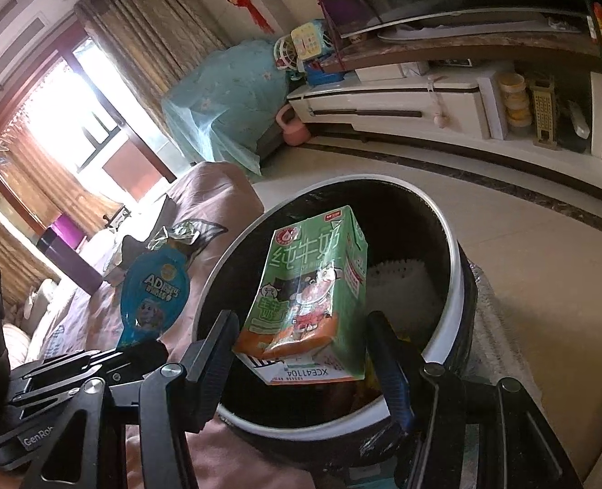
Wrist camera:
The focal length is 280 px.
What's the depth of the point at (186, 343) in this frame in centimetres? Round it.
23 centimeters

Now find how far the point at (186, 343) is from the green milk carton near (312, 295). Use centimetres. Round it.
18 centimeters

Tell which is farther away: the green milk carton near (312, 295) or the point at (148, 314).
the point at (148, 314)

